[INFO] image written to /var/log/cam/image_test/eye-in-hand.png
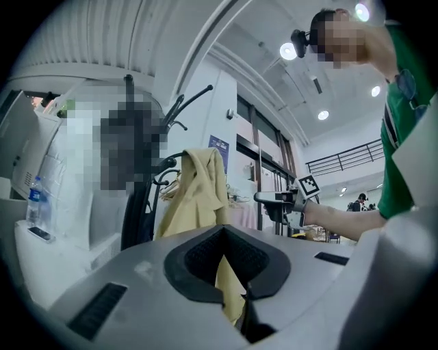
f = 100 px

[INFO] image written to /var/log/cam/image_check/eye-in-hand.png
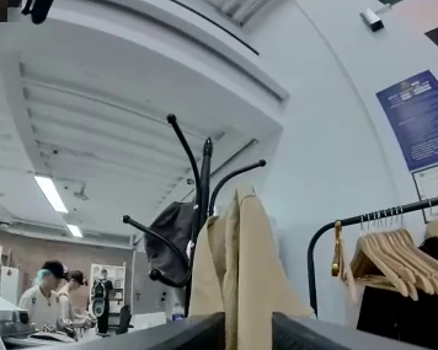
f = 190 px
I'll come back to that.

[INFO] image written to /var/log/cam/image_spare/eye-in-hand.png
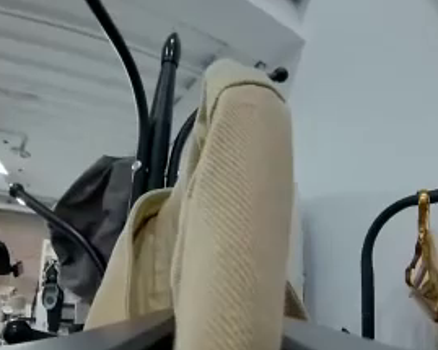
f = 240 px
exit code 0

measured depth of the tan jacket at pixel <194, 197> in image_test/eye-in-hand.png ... 0.29 m
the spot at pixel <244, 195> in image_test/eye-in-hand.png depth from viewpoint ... 1.12 m
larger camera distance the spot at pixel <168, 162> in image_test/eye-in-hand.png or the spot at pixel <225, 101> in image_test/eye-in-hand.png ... the spot at pixel <225, 101> in image_test/eye-in-hand.png
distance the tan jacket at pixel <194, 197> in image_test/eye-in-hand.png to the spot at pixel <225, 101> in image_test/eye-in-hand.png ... 1.97 m
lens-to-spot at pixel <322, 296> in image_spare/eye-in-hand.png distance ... 0.72 m
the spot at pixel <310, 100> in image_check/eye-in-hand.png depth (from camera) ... 1.15 m
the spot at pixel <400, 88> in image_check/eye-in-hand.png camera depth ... 0.63 m
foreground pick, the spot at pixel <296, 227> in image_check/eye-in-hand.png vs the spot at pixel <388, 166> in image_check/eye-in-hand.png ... the spot at pixel <388, 166> in image_check/eye-in-hand.png
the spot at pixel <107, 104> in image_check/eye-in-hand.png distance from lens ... 1.46 m
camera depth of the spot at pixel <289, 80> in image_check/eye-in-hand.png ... 1.41 m
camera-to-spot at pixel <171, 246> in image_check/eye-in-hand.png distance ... 0.42 m
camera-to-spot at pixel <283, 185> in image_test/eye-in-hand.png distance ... 2.83 m
